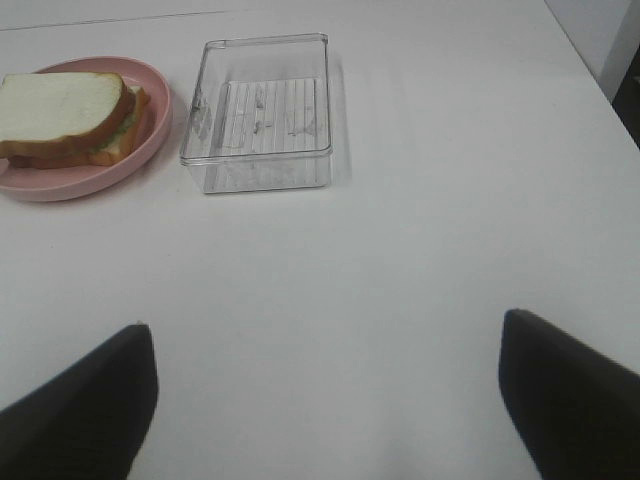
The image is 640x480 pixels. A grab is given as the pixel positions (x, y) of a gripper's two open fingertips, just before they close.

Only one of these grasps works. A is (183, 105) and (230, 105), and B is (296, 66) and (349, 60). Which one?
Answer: A

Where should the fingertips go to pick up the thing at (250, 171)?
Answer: [[184, 106], [229, 106]]

